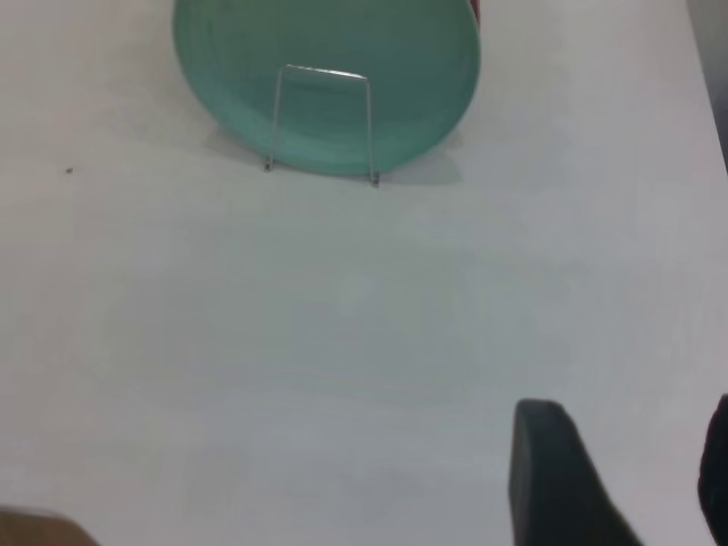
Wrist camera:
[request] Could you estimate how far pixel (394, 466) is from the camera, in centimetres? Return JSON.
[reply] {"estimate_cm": 43}
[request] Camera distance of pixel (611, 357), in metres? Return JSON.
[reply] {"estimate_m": 0.48}
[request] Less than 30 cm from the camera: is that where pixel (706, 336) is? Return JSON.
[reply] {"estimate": false}
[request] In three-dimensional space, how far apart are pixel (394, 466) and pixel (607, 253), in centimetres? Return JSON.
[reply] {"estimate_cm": 24}
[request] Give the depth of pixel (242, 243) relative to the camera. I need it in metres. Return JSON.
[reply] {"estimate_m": 0.51}
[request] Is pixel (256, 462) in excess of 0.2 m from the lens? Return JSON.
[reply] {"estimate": true}
